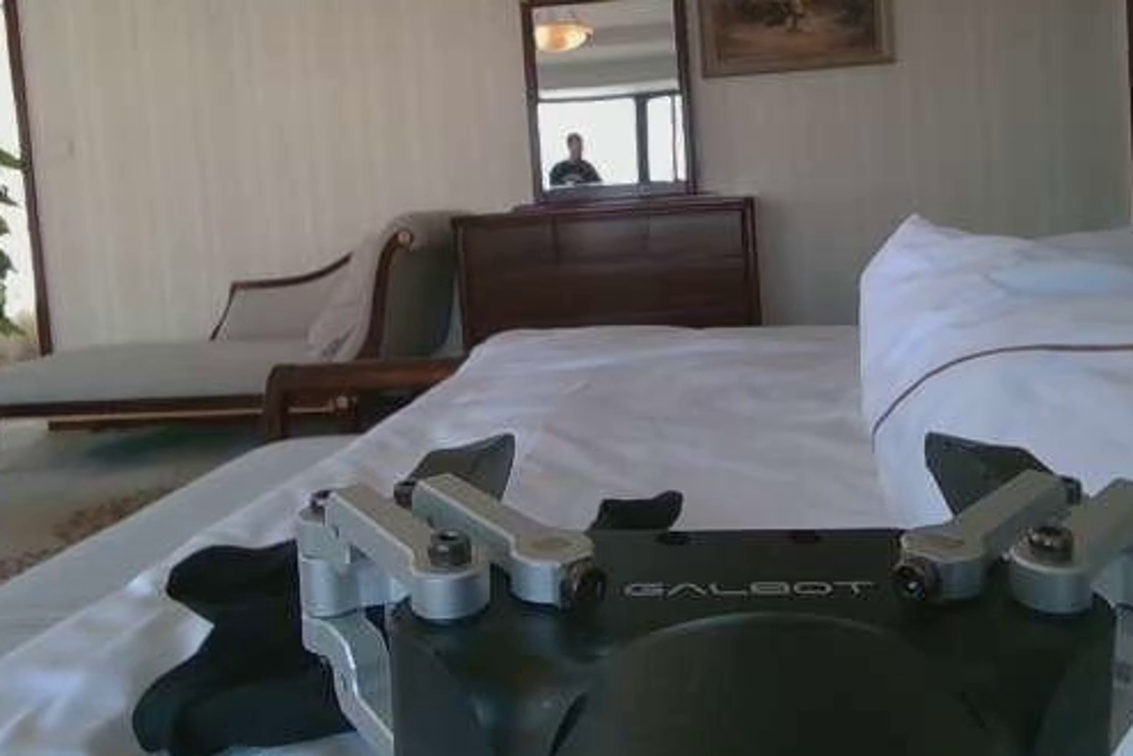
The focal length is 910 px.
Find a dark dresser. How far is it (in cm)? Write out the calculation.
Position in the image: (635, 262)
Endpoints: (458, 280), (753, 256)
Size in the image = sqrt((753 - 458)^2 + (280 - 256)^2) = 296 px
Real size: about 112.1 cm
Depth = focal length * real size / size in the image = 910 * 112.1 / 296 = 344.6 cm
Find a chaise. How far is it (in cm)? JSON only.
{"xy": [381, 303], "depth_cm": 322.3}
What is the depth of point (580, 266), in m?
3.396
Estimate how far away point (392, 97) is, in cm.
390.3
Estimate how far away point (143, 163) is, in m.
4.011
